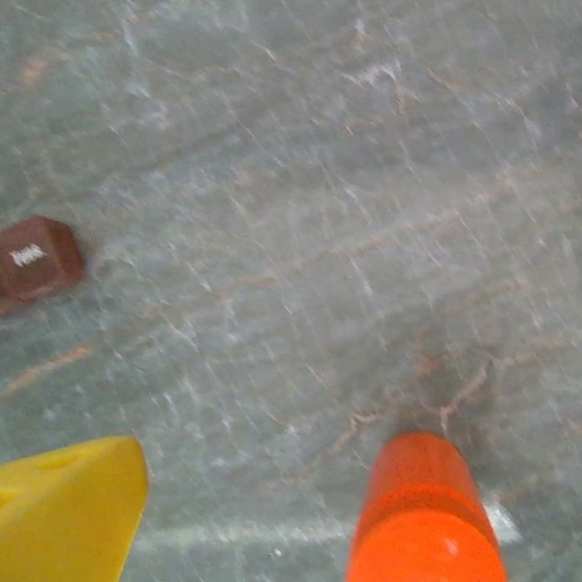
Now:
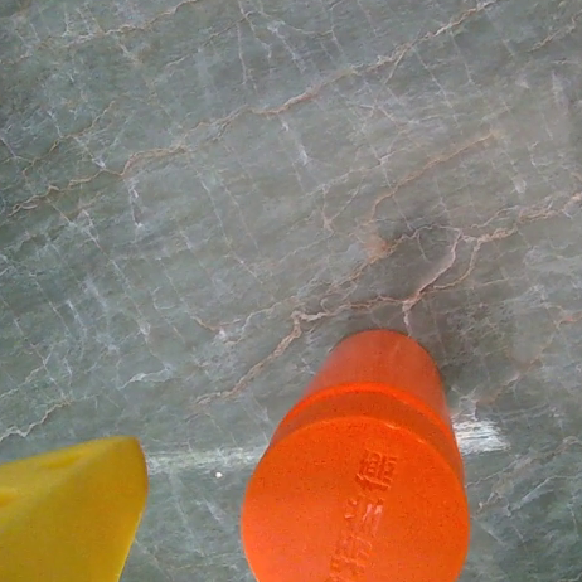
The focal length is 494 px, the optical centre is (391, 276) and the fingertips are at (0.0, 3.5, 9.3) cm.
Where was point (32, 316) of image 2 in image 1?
[135, 406]
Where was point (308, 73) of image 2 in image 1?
[373, 225]
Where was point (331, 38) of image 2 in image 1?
[394, 200]
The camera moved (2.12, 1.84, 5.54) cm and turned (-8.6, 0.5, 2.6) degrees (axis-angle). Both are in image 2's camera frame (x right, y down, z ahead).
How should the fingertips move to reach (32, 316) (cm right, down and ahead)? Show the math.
Match in image 1: (135, 406)
Lens distortion: small
Without the rotation = (135, 406) rotated by (8.6, -0.5, -2.6) degrees = (141, 341)
Shift in x = 141 − 32 = 109 px
Pixels from centre = 141 − 391 = -250 px
Depth = (focal length × move right − pixels from centre × move ahead) / shift = (494 × 2.12 − (-250) × 5.54) / 109 = (1047.28 − (-1385)) / 109 = 2432.28 / 109 = 22.3 cm
Right of the camera ≈ -16.5 cm
Down from the camera ≈ 1.8 cm
Offset = (right, down, depth) − fingertips = (-16.5, 1.8, 22.3) − (0.0, 3.5, 9.3) = (-16.5, -1.7, 13.0) cm
Between the fingers? no
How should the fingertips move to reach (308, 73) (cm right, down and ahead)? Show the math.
Match in image 1: (373, 225)
Lens distortion: small
Without the rotation = (373, 225) rotated by (8.6, -0.5, -2.6) degrees = (364, 149)
Shift in y = 149 − 73 = 76 px
Pixels from centre = 149 − 276 = -127 px
Depth = (focal length × move down − pixels from centre × move ahead) / shift = (494 × 1.84 − (-127) × 5.54) / 76 = (908.96 − (-703.58)) / 76 = 1612.54 / 76 = 21.2 cm
Right of the camera = (x − centre x) × depth / focal length = (308 − 391) × 21.2 / 494 = -3.6 cm
Down from the camera = (y − centre y) × depth / focal length = (73 − 276) × 21.2 / 494 = -8.7 cm
Offset = (right, down, depth) − fingertips = (-3.6, -8.7, 21.2) − (0.0, 3.5, 9.3) = (-3.6, -12.2, 11.9) cm
Between the fingers? no
